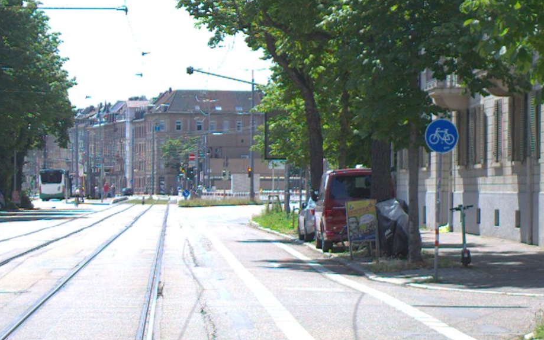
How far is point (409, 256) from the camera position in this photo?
3902 centimetres

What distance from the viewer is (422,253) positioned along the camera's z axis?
4406 cm

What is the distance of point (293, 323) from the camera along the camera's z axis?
22762 mm

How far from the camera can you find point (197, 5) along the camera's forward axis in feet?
204

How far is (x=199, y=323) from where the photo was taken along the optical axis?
2263cm

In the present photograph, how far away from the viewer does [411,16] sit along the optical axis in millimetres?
39062

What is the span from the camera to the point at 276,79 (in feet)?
231
